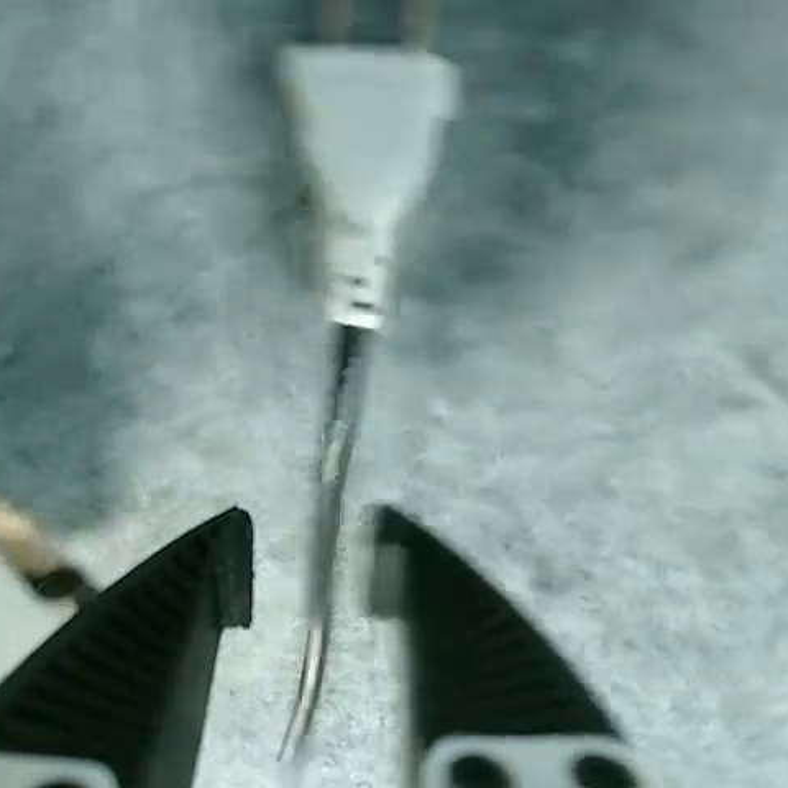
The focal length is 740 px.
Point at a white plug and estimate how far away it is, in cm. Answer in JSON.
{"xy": [370, 107], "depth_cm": 12.1}
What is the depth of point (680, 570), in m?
0.158
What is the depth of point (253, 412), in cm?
15.1
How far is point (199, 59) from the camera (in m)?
0.121
